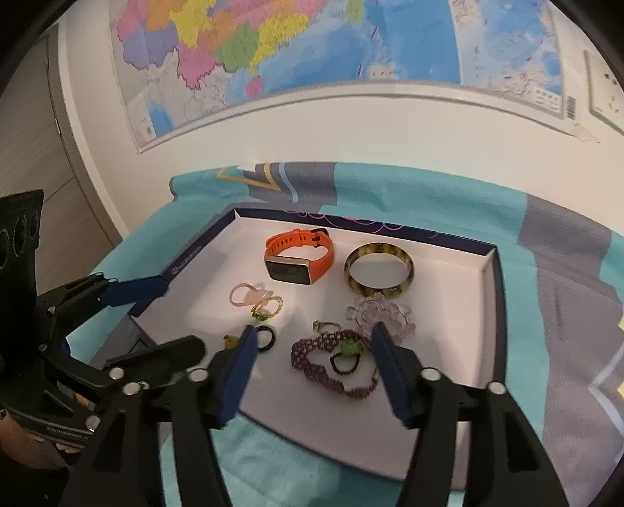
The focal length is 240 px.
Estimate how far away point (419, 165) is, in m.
0.255
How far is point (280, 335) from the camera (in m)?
0.179
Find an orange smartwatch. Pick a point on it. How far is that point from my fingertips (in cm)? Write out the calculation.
Where the fingertips would meet: at (315, 335), depth: about 12.9 cm
Orange smartwatch: at (293, 270), depth: about 20.4 cm
Forward = object depth - fingertip depth = 20.4 - 12.9 = 7.5 cm
Right of the fingertips: about -1.8 cm
Down from the fingertips: about -3.6 cm
Total distance = sqrt(forward^2 + right^2 + down^2) = sqrt(7.5^2 + (-1.8)^2 + (-3.6)^2) = 8.5 cm
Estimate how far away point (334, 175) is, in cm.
30.2
